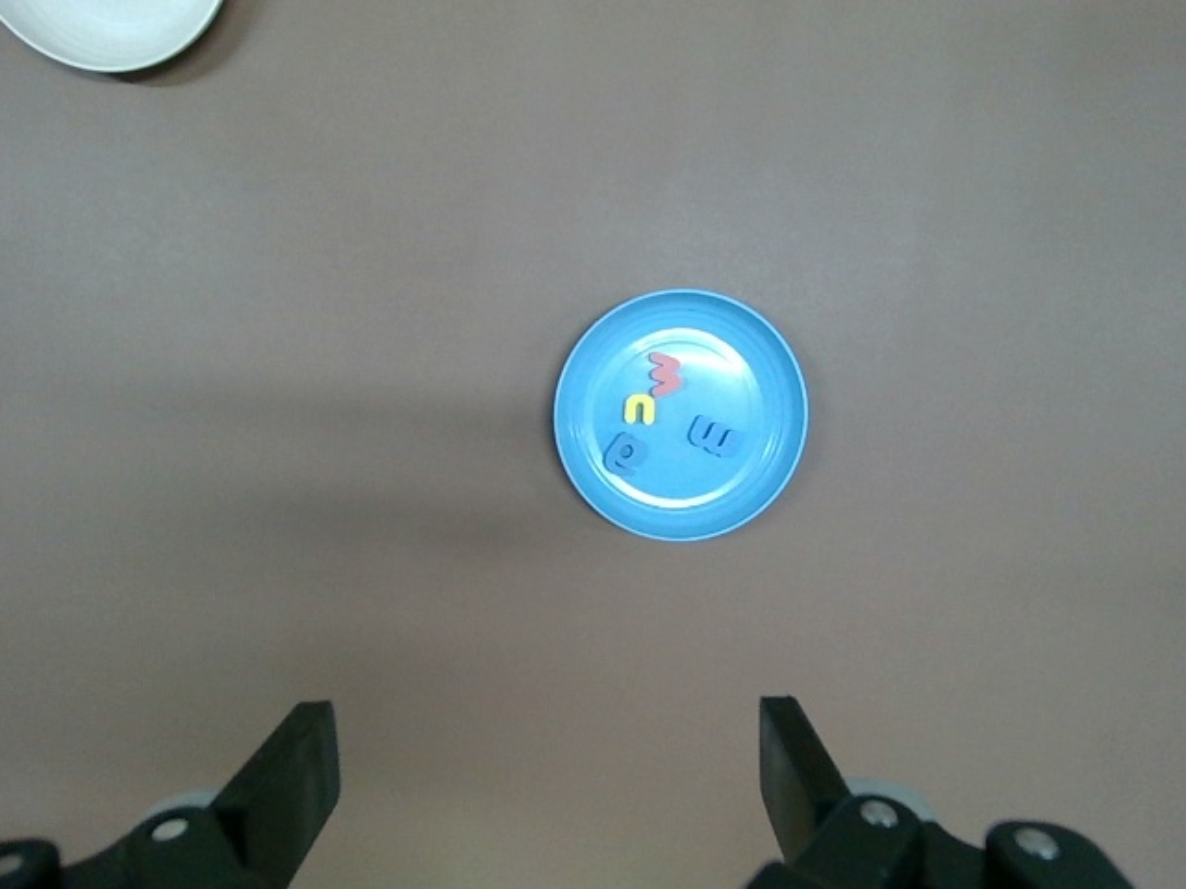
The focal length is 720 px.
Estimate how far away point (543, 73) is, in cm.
54.2
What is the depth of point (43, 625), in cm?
61.2
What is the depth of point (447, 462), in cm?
58.9
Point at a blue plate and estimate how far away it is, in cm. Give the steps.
Location: (681, 393)
Endpoints: (555, 414), (807, 414)
Apparent size = 807 - 555 = 252 px
Physical size ≈ 19.6 cm
Depth = focal length · physical size / apparent size = 720 · 19.6 / 252 = 56.0 cm
